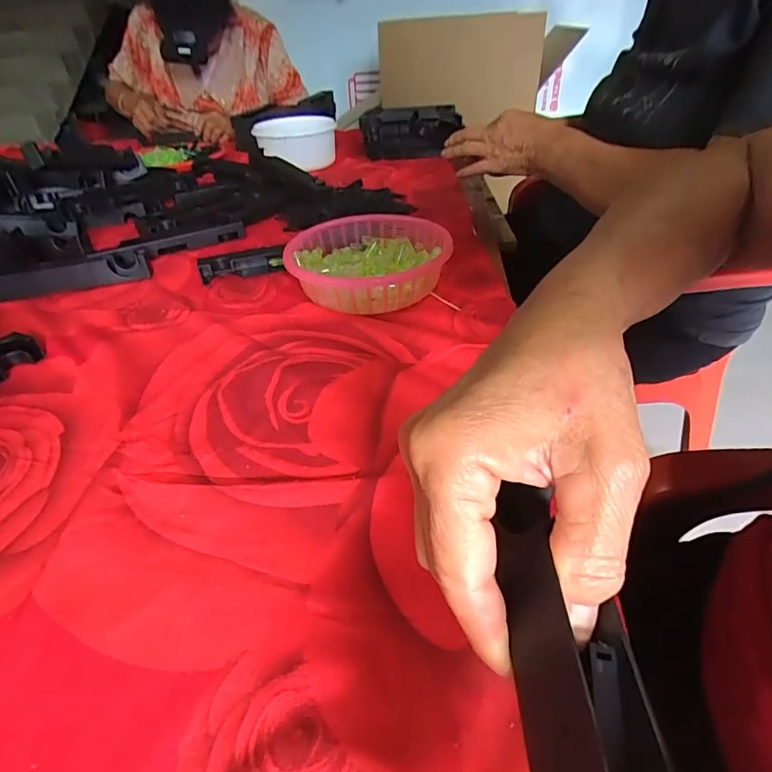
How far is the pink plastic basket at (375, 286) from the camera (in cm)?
50.5
